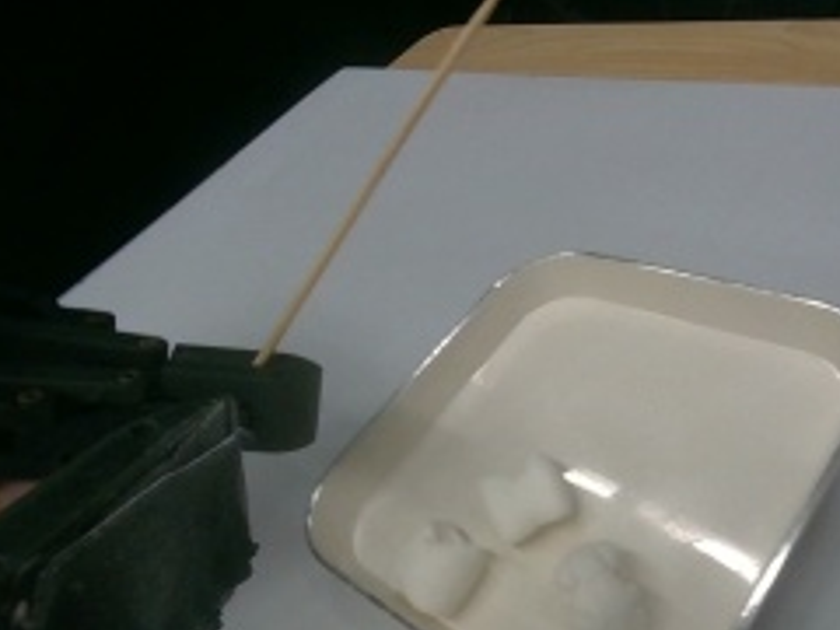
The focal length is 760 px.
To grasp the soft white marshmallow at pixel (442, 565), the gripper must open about 22 mm.
